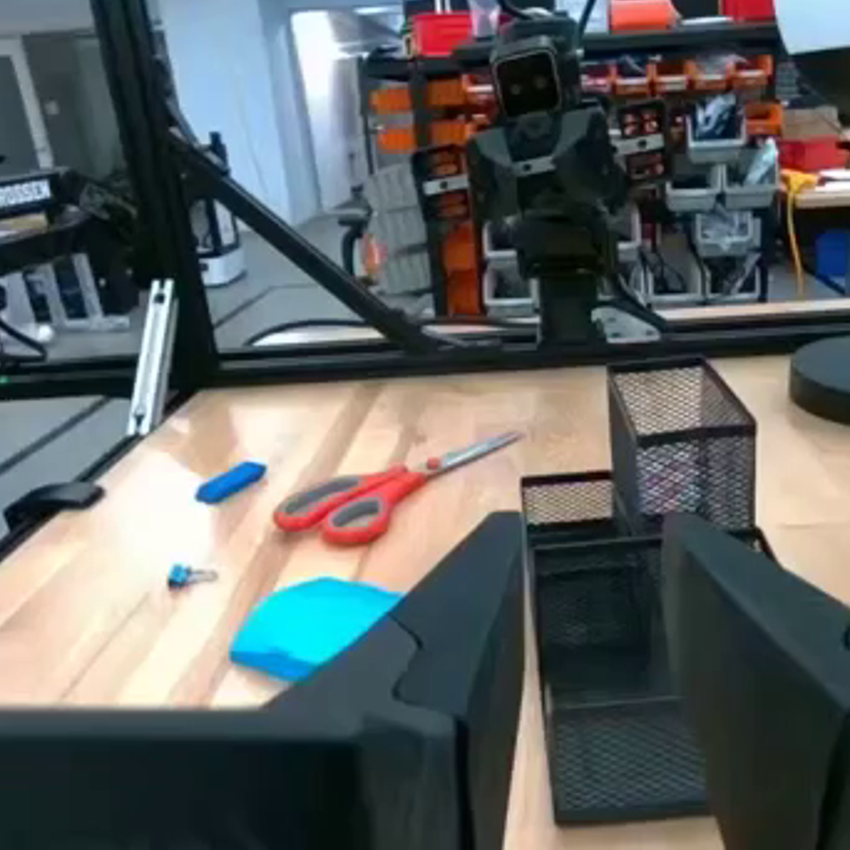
vertical distance from gripper axis to the organizer at (620,746) (end-effector frame), in metres? Answer in JSON. Count down as positive.
=> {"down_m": 0.174}
Left or right: where is the organizer at (620,746) relative to the jaws? Answer in JSON.
=> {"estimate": "right"}
Along the gripper's pointing direction, would the organizer at (620,746) lie beyond a 0.3 meters advance? Answer in JSON.
=> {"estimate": false}
